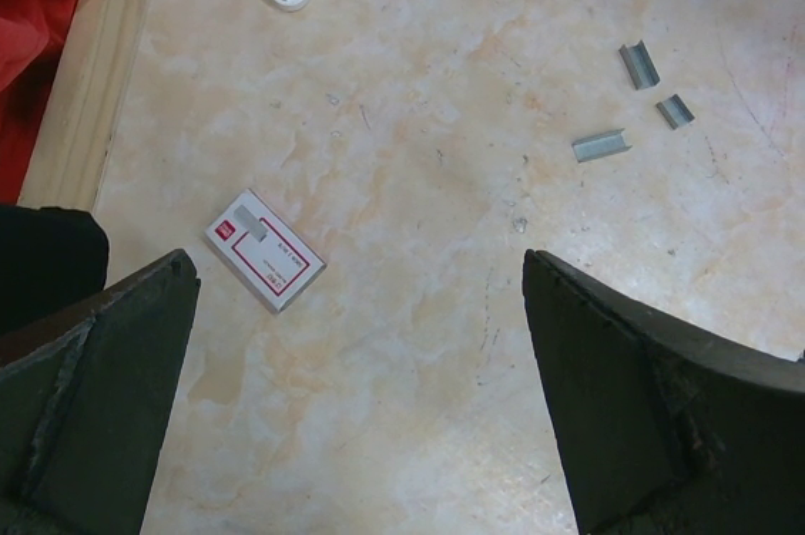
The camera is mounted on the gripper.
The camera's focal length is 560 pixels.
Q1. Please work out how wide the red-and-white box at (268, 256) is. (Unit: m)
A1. 0.040 m

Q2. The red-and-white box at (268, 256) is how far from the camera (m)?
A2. 0.331 m

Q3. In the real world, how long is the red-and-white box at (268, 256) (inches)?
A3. 2.7 in

